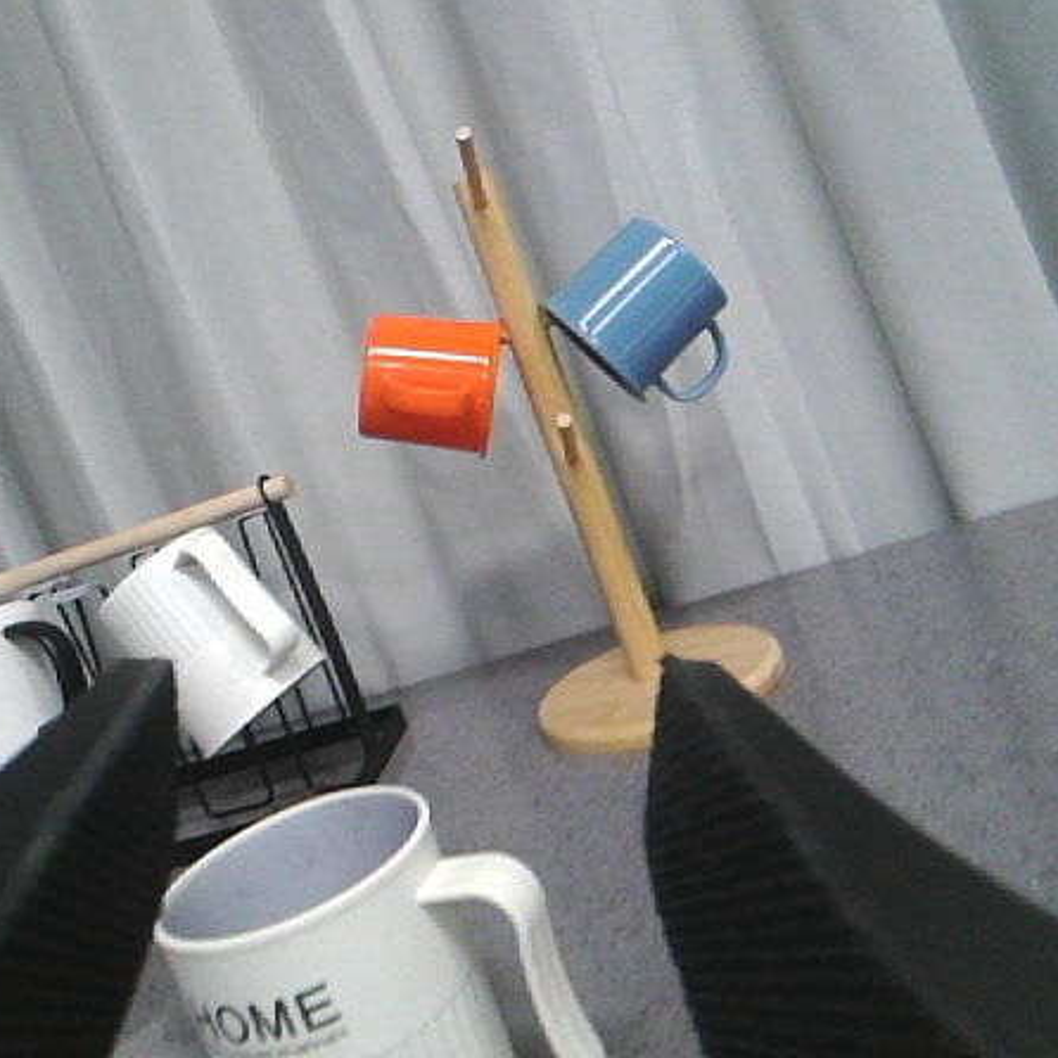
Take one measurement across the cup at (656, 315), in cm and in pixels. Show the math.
Physical span ≈ 7.2 cm
Edges: (604, 368), (705, 268)
Span in pixels = √((705 - 604)² + (368 - 268)²) = 142 px
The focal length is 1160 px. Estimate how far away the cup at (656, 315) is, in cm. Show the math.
Distance = focal length · physical span / span in pixels = 1160 · 7.2 / 142 = 58.8 cm
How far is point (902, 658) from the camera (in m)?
0.568
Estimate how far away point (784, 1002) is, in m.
0.081
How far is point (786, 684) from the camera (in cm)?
58.9
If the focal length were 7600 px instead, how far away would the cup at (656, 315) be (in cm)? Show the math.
Distance = focal length · physical span / span in pixels = 7600 · 7.2 / 142 = 385.4 cm
